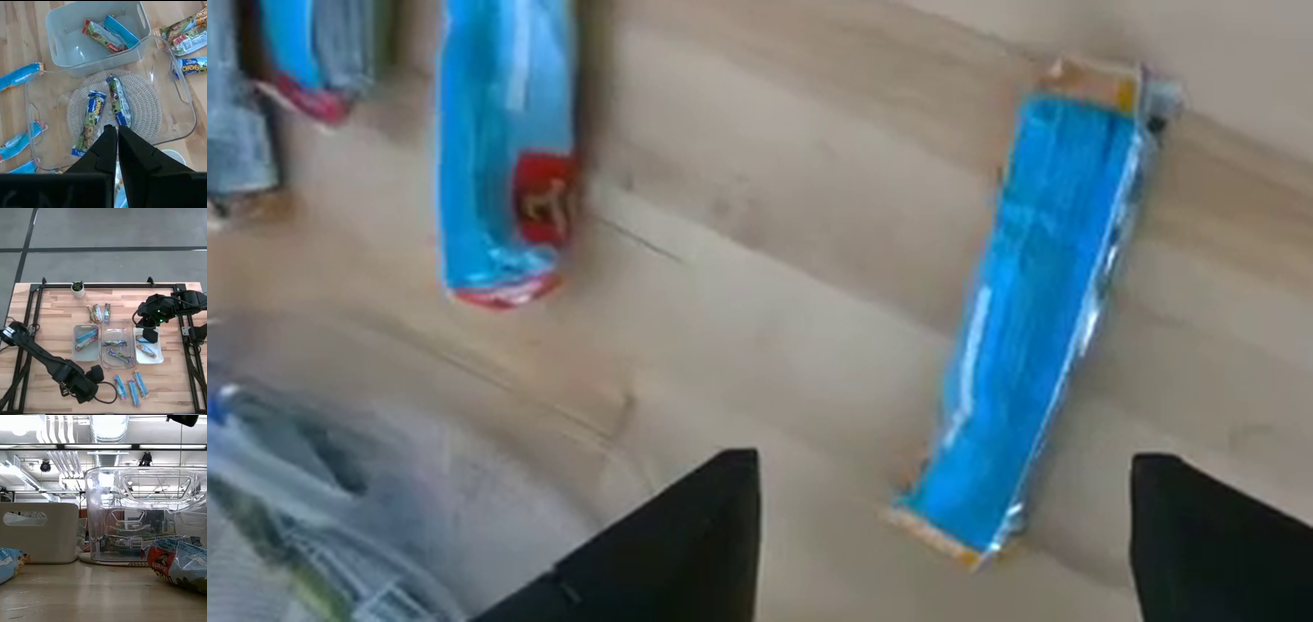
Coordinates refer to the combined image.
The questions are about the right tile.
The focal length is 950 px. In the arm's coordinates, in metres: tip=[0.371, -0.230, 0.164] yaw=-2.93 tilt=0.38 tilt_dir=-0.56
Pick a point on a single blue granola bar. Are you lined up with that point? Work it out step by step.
Single blue granola bar: at (1041, 302)
Going straight down, the gripper lands at: (1046, 357)
Error right in the image ~ -0.001 m
Error up in the image ~ 0.014 m
Image right, in the arm's axes = (cos(yaw), sin(yaw)) = (cos(-2.93), sin(-2.93)) = (-0.978, -0.210)
Image up, in the arm's axes = (-sin(yaw), cos(yaw)) = (0.210, -0.978)
Move = error right * image right + error up * image up = -0.001 * (-0.978, -0.210) + 0.014 * (0.210, -0.978) = (0.004, -0.013) m
Target = tip + move = (0.371, -0.230) + (0.004, -0.013) = (0.375, -0.243) m
Length of the move = sqrt(0.004**2 + (-0.013)**2) = 0.014 m
Lined up (within 0.02 m)? 0.014 < 0.02, so yes
